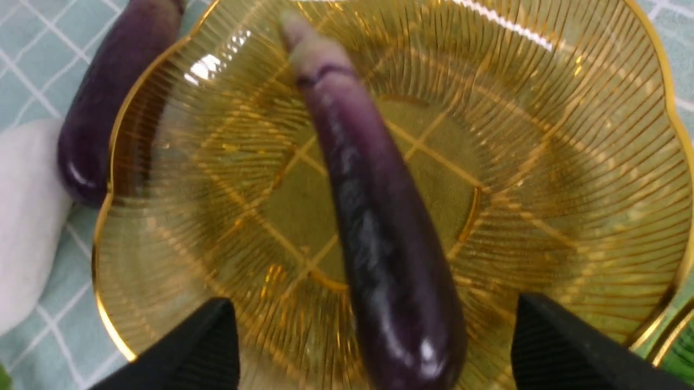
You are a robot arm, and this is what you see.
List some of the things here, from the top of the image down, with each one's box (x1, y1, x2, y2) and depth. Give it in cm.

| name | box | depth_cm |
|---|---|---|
| amber glass bowl | [93, 0, 692, 390] | 21.4 |
| purple eggplant | [57, 0, 185, 207] | 27.9 |
| purple eggplant | [281, 13, 467, 390] | 16.5 |
| white vegetable | [0, 119, 72, 336] | 25.1 |

